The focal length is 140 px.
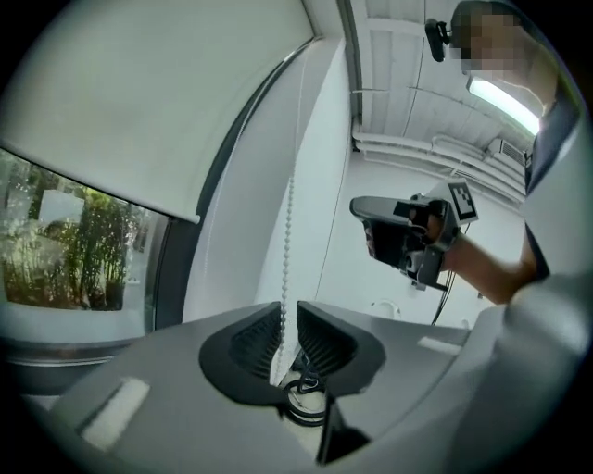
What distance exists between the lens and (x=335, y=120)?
1.836 ft

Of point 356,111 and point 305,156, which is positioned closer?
point 305,156

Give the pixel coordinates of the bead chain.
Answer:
[288, 230]

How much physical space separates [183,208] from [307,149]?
0.35m

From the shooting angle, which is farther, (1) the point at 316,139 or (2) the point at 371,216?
(1) the point at 316,139

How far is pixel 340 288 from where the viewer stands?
155.1 cm

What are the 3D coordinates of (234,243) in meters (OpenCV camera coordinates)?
(-0.126, 0.019, 0.293)

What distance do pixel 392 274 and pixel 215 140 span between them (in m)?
1.91

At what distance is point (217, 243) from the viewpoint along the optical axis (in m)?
0.32

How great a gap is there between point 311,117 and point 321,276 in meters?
1.08

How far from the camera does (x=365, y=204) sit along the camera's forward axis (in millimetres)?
176

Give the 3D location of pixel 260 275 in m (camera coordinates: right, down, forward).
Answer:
(-0.060, 0.078, 0.255)

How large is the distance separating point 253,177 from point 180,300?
394mm

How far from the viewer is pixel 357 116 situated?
1375mm

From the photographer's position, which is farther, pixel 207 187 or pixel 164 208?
pixel 207 187

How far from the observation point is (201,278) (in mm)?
316

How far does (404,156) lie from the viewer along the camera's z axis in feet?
4.85

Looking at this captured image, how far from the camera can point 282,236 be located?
0.30 meters
